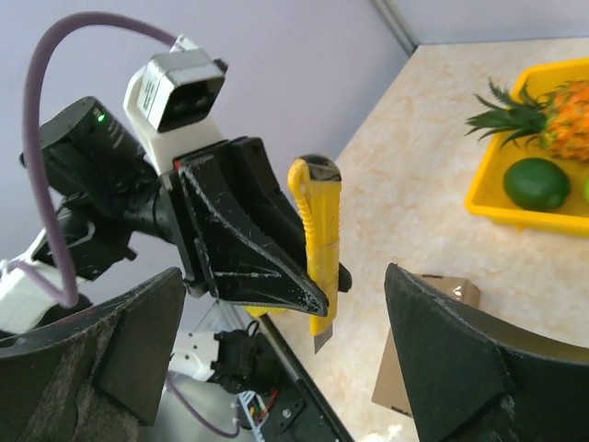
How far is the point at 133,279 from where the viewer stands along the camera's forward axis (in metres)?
0.808

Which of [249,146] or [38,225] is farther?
[38,225]

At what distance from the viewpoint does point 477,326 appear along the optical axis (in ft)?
0.290

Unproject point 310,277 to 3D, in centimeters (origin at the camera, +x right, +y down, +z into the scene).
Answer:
(1.0, 3.3, 22.2)

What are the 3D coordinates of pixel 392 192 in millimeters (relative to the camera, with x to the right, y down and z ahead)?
(187, -59, 687)

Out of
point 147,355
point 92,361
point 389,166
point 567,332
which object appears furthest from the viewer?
point 389,166

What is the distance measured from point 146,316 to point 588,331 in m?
0.467

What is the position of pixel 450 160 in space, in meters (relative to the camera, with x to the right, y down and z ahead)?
(0.273, -0.111, 0.627)

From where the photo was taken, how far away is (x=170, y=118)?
213mm

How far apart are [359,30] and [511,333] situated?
886 millimetres

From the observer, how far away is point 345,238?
0.718 metres

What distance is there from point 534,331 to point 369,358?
0.230 metres

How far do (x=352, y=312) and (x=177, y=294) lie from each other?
51.9cm

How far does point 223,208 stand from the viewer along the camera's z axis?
0.220 metres

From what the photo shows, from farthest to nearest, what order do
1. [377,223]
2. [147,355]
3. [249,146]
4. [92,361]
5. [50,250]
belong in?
[377,223], [50,250], [249,146], [147,355], [92,361]

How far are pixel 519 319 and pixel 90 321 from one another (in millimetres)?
490

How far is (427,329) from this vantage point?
110 mm

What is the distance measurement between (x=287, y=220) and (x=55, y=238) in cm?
18.0

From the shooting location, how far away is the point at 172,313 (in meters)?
0.132

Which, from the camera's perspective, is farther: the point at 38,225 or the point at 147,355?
the point at 38,225

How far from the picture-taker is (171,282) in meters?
0.132

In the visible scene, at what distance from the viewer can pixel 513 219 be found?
0.445 meters

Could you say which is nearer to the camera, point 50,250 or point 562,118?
point 50,250
